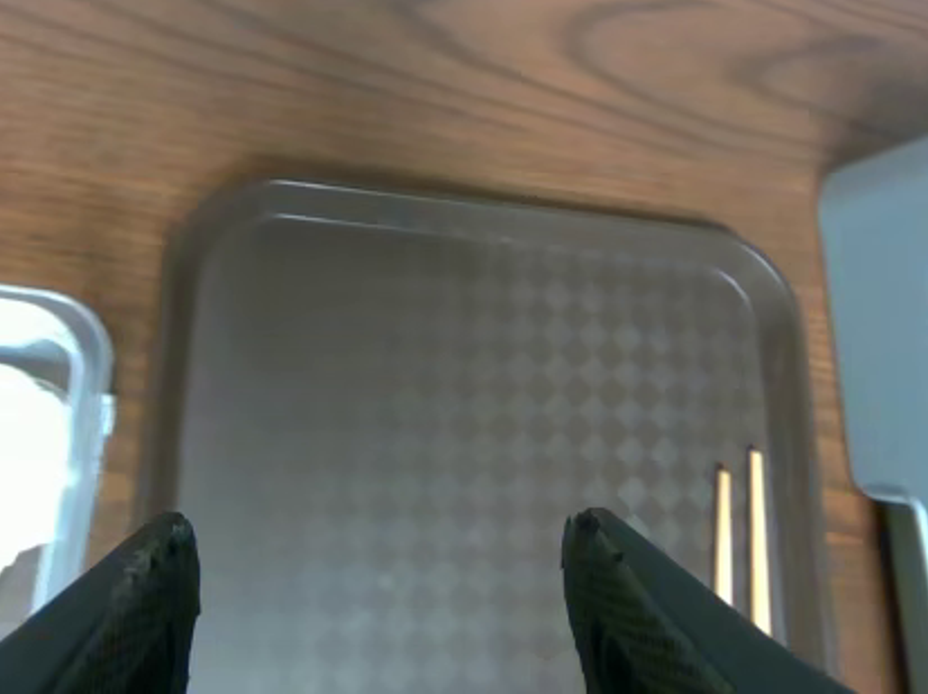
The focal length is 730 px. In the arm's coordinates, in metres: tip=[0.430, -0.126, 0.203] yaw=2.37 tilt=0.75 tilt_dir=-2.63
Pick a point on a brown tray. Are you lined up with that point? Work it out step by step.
Brown tray: at (459, 367)
Spot straight below the gripper: (246, 502)
Gap right in the image ≈ 0.088 m
Gap up in the image ≈ 0.058 m
Image right, in the arm's axes = (cos(yaw), sin(yaw)) = (cos(2.37), sin(2.37)) = (-0.717, 0.697)
Image up, in the arm's axes = (-sin(yaw), cos(yaw)) = (-0.697, -0.717)
Move = gap right × image right + gap up × image up = 0.088 × (-0.717, 0.697) + 0.058 × (-0.697, -0.717) = (-0.104, 0.020) m
New position = tip + move = (0.430, -0.126) + (-0.104, 0.020) = (0.326, -0.106) m
Distance to move = √((-0.104)² + 0.020²) = 0.106 m
Lined up (within 0.02 m)? 0.106 ≥ 0.02, so no
